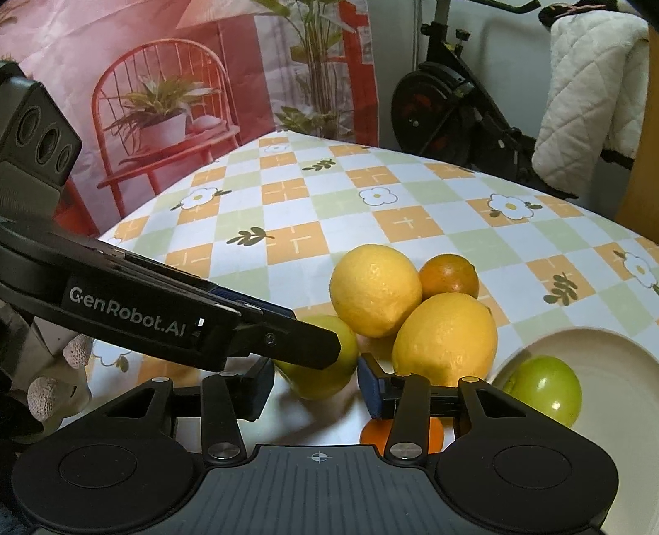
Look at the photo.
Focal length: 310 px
3D dist the spot at pixel (330, 443) to the spot at pixel (205, 347)	10.8 centimeters
the spot at pixel (517, 225) range from camera	28.2 centimeters
which nearer the spot at pixel (205, 347) or the spot at pixel (300, 155)	the spot at pixel (205, 347)
